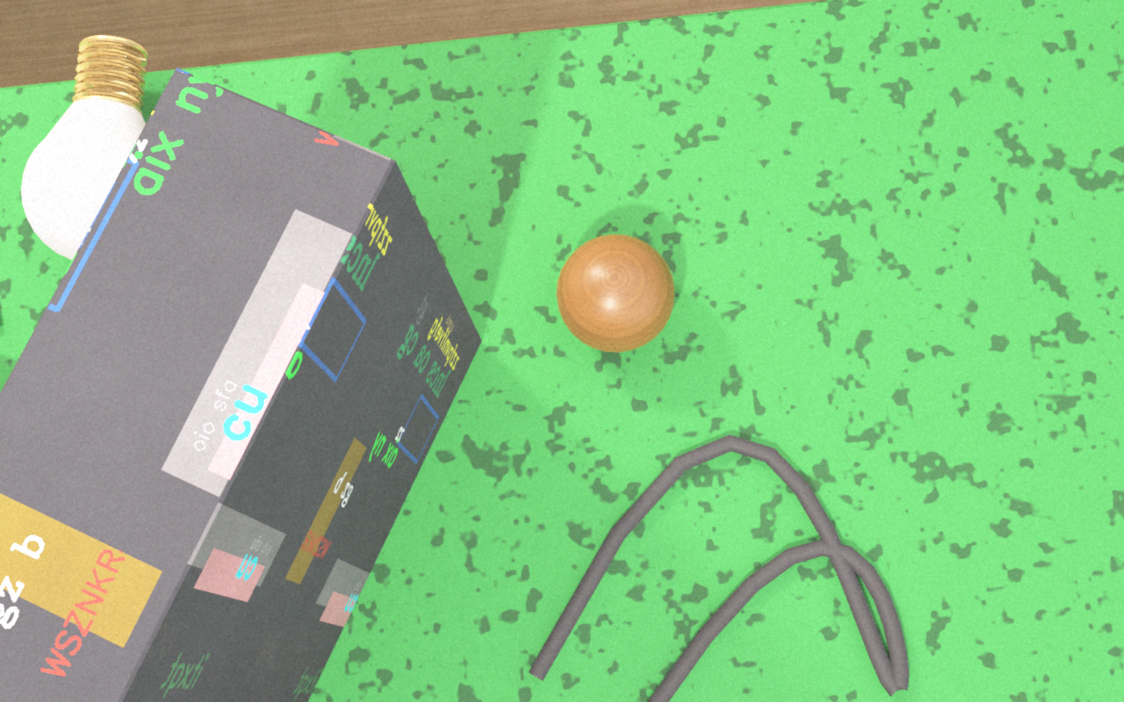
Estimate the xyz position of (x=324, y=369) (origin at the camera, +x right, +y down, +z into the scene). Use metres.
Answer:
(-0.062, 0.005, 0.406)

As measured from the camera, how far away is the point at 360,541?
52.8 cm

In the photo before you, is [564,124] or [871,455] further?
[564,124]

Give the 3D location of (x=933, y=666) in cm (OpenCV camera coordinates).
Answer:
(13.1, 11.1, 54.5)

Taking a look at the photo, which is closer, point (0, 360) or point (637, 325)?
point (637, 325)

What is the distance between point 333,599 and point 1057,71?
0.335 m

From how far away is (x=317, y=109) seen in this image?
606mm

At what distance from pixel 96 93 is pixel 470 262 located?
0.152 m

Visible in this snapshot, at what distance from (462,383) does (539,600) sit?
0.086m

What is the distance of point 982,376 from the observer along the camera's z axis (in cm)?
56.7

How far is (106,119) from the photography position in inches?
22.21

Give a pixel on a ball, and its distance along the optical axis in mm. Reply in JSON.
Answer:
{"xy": [616, 293], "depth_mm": 539}

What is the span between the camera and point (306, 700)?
550mm

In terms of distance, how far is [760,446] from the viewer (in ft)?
1.839

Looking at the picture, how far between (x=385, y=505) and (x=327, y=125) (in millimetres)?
158

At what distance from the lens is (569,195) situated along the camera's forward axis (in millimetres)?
592

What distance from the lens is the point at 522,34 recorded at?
60.9 centimetres

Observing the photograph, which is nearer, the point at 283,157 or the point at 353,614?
the point at 283,157
